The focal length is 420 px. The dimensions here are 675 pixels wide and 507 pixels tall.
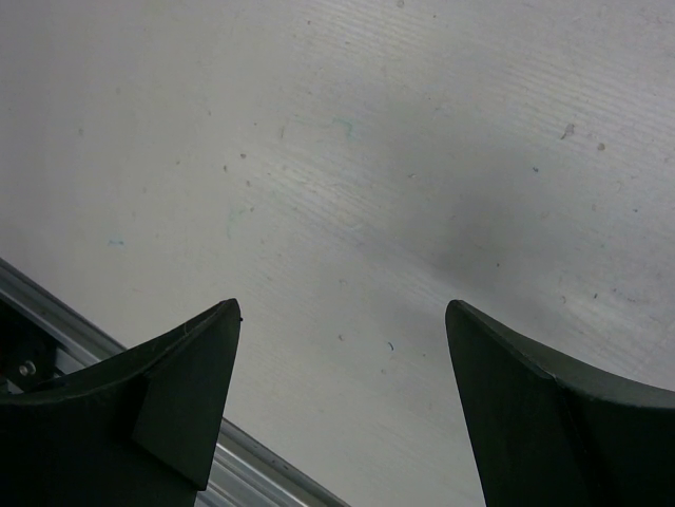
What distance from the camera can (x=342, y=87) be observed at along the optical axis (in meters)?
0.212

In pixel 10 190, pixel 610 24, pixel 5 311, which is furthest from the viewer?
pixel 5 311

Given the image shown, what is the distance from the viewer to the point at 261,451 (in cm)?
30.4

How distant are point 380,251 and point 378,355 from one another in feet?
0.208

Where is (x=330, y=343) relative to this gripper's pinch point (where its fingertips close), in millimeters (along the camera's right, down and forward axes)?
(-8, 33, 106)

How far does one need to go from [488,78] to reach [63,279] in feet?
1.133

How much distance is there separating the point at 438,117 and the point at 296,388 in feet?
0.615

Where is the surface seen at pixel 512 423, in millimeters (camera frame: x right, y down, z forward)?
(37, 36, 91)

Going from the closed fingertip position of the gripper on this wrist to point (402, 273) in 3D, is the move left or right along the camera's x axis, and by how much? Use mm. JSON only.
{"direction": "right", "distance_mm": 32}

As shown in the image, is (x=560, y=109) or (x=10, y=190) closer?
(x=560, y=109)

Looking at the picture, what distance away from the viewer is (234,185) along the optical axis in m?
0.251

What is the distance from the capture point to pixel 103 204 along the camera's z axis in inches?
11.68

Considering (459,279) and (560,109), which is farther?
(459,279)

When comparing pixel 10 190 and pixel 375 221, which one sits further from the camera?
pixel 10 190

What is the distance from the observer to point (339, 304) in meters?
0.246

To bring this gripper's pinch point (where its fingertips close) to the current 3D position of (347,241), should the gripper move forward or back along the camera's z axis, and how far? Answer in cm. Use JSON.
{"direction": "forward", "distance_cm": 8.4}

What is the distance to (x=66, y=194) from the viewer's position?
12.13 inches

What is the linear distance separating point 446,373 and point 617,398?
0.581ft

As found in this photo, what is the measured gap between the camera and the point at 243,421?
302 millimetres

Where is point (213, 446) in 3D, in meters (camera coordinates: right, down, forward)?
(-0.039, 0.055, 0.121)

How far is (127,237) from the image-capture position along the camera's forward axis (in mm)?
297

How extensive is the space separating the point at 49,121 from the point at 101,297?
13.4 centimetres

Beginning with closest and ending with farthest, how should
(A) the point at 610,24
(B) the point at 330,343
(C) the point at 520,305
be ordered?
(A) the point at 610,24 → (C) the point at 520,305 → (B) the point at 330,343

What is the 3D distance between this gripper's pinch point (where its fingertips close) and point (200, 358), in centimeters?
5.5

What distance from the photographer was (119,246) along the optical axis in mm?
302

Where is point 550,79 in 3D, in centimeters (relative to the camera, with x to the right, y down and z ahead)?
(8.9, -7.8, 17.8)

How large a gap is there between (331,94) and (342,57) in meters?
0.018
